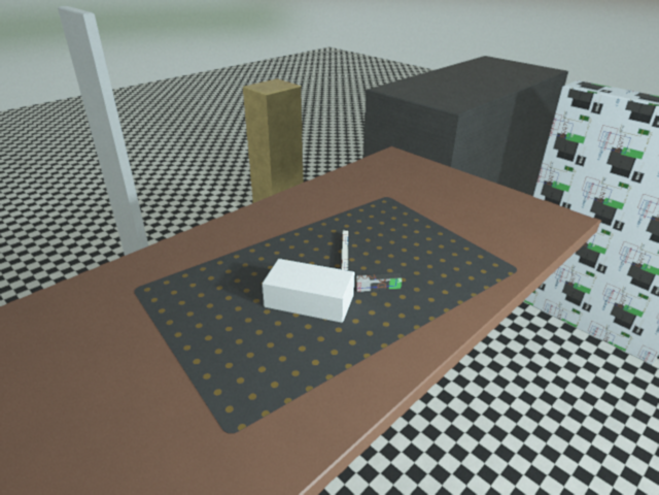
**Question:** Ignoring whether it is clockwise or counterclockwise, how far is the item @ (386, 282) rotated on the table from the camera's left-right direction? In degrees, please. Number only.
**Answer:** 7

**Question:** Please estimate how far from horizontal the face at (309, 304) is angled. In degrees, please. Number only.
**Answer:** 90

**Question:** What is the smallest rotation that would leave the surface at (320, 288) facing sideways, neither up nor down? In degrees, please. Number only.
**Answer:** 89

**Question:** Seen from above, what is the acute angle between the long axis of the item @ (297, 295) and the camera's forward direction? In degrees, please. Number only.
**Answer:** 74

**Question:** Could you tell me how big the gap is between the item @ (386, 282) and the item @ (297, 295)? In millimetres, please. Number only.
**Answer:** 11

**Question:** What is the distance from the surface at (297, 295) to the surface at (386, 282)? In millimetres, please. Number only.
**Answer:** 148

